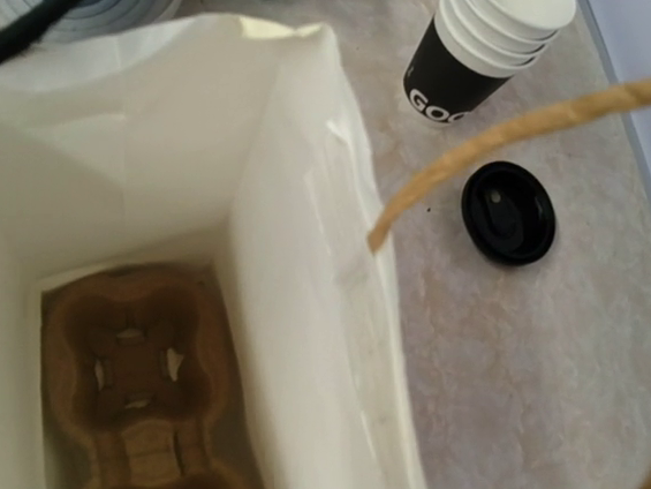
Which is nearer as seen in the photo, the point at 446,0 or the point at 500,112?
the point at 446,0

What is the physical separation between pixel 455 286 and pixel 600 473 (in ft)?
0.651

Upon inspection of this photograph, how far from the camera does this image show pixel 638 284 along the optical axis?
520 millimetres

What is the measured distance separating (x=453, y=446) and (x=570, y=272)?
0.196 m

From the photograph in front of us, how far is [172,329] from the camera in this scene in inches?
13.80

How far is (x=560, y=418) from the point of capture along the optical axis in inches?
17.50

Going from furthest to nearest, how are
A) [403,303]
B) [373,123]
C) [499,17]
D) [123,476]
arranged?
[373,123]
[403,303]
[499,17]
[123,476]

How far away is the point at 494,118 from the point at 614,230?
0.523 feet

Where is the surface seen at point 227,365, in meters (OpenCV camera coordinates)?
(-0.057, 0.070, 0.333)

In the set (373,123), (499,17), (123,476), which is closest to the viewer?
(123,476)

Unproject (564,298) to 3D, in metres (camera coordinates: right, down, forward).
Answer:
(0.207, 0.046, 0.487)

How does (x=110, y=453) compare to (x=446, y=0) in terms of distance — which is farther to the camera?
(x=446, y=0)

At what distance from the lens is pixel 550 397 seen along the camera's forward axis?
0.448 metres

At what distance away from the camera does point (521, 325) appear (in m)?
0.464

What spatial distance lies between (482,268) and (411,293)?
2.76 inches

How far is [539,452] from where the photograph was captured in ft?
1.407

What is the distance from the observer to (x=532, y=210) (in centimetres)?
49.1

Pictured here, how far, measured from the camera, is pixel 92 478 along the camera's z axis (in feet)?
0.990

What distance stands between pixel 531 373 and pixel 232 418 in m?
0.249

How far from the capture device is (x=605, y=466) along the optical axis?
0.441m

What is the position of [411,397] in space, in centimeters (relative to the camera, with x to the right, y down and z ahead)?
(6.2, 11.0, 41.5)

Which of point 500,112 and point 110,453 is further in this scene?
point 500,112
